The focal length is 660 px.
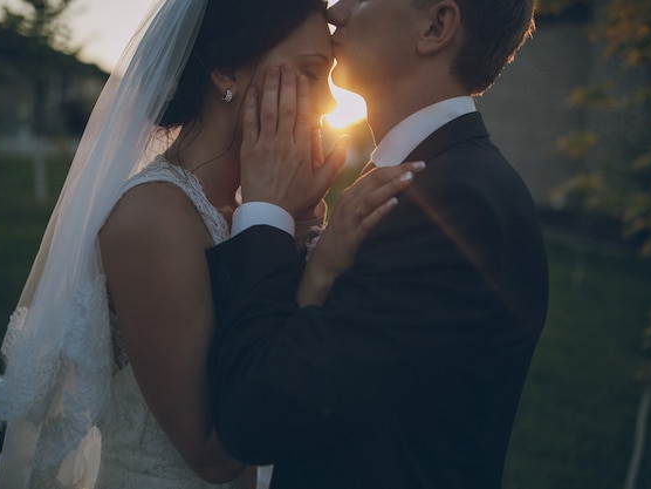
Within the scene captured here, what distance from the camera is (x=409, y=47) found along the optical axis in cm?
207

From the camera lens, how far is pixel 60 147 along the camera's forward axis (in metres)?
36.4

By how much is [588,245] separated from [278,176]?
1529 cm

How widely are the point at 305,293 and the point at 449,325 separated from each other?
0.41m

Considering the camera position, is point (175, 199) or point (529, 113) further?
point (529, 113)

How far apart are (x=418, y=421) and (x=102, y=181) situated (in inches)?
53.4

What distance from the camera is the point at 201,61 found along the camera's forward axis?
7.87 feet

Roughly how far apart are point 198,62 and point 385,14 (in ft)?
2.38

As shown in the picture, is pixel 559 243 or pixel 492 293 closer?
pixel 492 293

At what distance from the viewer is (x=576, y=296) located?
38.0ft

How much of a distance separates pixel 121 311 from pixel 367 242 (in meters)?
0.86

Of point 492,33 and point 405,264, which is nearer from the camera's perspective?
point 405,264

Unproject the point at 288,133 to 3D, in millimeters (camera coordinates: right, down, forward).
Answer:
(-117, -353, 2112)

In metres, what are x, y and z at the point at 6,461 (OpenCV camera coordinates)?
(-1.22, 0.83, 2.56)

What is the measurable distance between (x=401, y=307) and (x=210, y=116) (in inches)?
46.9

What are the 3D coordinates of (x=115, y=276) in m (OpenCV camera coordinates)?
(-0.66, 0.10, 2.09)

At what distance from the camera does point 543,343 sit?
8.85 meters

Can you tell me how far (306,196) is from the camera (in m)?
2.13

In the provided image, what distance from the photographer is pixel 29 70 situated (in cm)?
600

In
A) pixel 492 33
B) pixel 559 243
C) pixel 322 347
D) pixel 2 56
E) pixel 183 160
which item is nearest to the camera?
pixel 322 347

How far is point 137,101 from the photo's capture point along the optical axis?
2.44m

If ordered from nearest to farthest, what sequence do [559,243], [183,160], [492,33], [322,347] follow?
[322,347]
[492,33]
[183,160]
[559,243]

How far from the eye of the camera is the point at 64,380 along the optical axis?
7.82 feet
